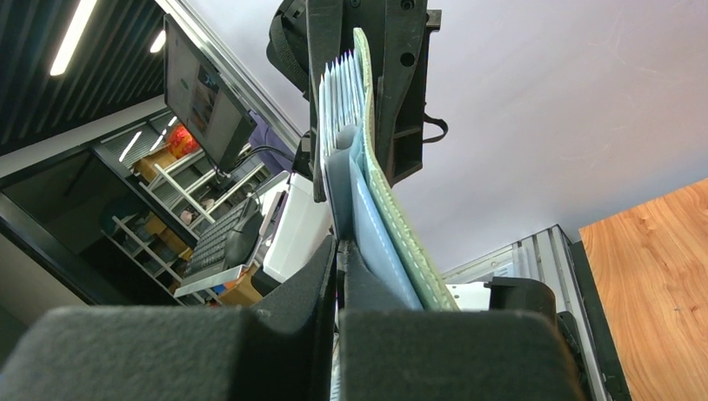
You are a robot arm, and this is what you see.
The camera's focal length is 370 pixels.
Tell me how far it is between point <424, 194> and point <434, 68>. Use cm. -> 23.8 cm
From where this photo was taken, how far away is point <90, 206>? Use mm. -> 3964 mm
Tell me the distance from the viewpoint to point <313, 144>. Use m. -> 0.237 m
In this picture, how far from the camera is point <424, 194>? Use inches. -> 28.7 in
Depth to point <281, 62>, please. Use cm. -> 31.8 cm
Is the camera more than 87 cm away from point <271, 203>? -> no
